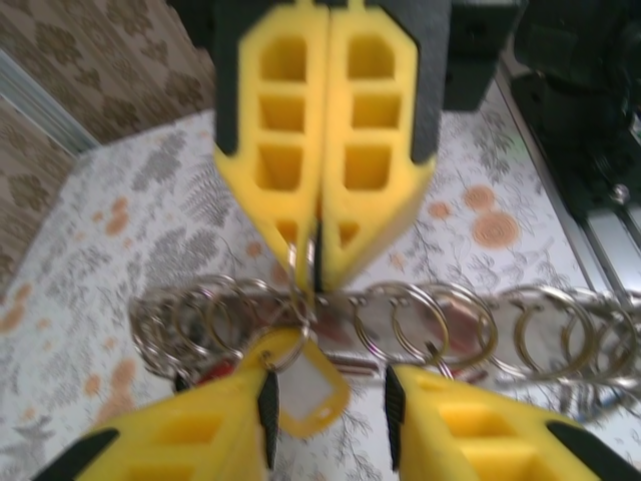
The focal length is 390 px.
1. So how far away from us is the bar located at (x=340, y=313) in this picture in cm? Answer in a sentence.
The camera is 10 cm from the bar located at (x=340, y=313).
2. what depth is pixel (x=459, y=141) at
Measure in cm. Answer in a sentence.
I'd say 42 cm.
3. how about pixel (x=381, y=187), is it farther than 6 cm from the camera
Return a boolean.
true
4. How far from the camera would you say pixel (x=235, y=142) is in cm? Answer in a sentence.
It's about 9 cm away.
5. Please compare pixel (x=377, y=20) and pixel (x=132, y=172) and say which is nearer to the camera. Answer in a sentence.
The closer one is pixel (x=377, y=20).
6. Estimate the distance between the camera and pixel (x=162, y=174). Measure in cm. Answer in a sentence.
I'd estimate 59 cm.
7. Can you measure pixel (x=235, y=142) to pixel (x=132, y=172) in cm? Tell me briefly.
About 62 cm apart.
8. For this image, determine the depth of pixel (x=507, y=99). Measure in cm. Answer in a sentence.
I'd estimate 43 cm.
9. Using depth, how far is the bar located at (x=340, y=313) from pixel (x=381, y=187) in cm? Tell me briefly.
About 3 cm.
